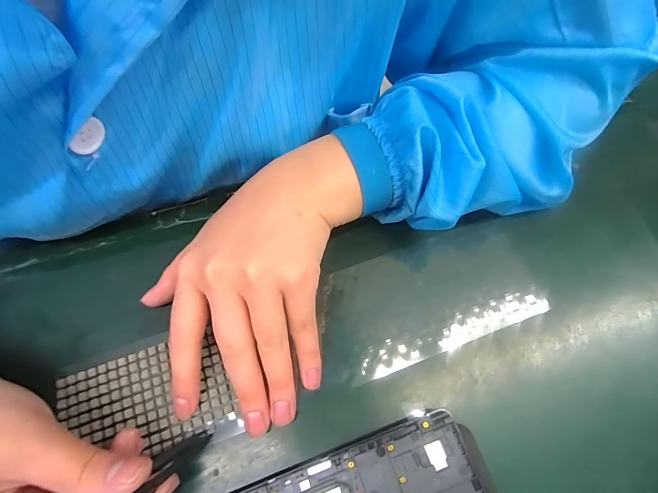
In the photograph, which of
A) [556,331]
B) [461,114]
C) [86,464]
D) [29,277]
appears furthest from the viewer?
[29,277]

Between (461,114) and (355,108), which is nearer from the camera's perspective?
(461,114)

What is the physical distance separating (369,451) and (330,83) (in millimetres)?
197

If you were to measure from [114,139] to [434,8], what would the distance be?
183 mm

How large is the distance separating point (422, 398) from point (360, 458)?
49 millimetres

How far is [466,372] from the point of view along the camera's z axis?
0.202 meters

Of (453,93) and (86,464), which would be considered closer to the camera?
(86,464)

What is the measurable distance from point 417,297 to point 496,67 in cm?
14.4

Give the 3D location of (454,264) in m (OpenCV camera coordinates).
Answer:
(0.085, 0.012, 0.232)

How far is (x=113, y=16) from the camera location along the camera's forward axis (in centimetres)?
13.2

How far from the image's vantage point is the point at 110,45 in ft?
0.450

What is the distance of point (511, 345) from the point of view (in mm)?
208

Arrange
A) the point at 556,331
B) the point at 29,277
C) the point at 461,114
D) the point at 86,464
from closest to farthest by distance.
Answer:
1. the point at 86,464
2. the point at 461,114
3. the point at 556,331
4. the point at 29,277

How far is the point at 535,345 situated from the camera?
0.208 meters

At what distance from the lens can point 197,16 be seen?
0.151 m

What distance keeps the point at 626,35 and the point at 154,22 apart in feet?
0.781

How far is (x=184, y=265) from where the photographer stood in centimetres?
18.2

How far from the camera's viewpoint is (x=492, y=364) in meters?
0.203

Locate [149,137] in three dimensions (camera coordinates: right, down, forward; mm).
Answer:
(-98, -60, 188)

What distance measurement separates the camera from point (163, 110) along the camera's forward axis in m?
0.182

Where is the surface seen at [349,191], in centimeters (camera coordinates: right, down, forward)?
(1.1, -3.1, 19.4)

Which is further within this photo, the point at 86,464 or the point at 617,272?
the point at 617,272

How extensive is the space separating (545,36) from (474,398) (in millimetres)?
205
